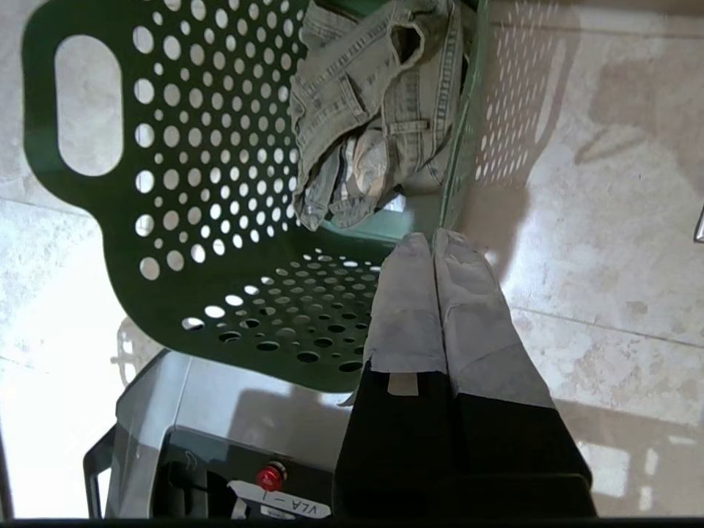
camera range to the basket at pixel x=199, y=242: 509 millimeters
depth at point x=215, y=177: 514 millimeters
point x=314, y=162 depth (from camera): 569 millimeters
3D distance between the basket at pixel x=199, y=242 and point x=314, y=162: 162 millimeters
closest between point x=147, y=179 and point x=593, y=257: point x=147, y=179
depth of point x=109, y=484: 633 millimeters
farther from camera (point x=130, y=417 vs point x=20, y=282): point x=20, y=282
